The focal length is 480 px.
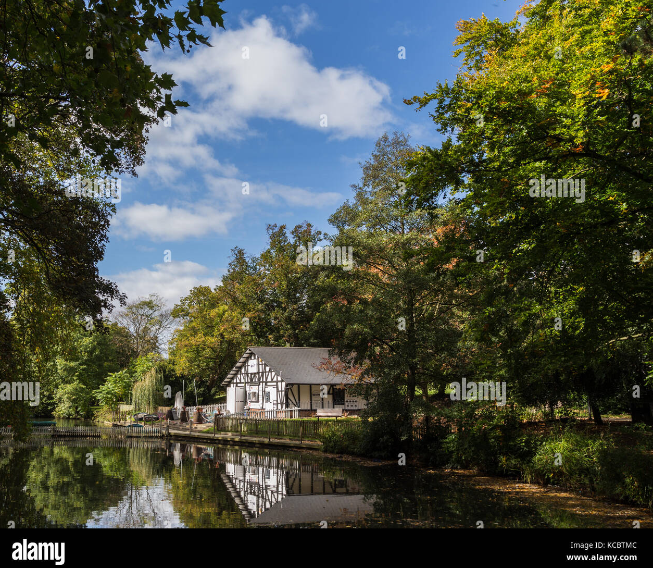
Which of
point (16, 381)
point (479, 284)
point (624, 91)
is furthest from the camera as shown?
point (479, 284)

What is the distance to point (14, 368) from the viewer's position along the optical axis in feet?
35.5

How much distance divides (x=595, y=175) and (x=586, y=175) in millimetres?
336

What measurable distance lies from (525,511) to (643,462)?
305cm

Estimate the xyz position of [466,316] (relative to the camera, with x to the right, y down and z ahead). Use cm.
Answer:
(601, 137, 2074)

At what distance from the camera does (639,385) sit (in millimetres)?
17291

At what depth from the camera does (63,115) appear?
7.96 meters

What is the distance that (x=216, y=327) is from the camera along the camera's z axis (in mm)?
49733

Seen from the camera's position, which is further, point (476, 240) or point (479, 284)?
point (479, 284)

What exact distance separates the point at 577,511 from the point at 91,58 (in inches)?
481

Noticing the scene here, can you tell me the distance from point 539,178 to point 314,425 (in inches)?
711

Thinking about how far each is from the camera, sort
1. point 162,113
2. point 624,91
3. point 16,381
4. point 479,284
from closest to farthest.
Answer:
1. point 162,113
2. point 624,91
3. point 16,381
4. point 479,284

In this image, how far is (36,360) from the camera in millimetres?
12817

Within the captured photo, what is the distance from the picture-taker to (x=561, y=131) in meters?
9.93

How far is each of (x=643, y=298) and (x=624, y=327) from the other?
3.54ft

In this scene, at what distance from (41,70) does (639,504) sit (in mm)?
14272

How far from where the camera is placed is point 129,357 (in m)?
63.7

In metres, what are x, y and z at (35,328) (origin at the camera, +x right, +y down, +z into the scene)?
(-7.24, 1.09, 11.96)

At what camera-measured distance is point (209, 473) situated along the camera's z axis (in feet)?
59.3

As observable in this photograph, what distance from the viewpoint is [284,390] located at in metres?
37.4

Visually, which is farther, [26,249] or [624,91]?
[26,249]

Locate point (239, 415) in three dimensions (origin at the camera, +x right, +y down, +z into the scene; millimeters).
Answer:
(-6603, 10013, 36727)

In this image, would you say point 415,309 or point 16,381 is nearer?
point 16,381
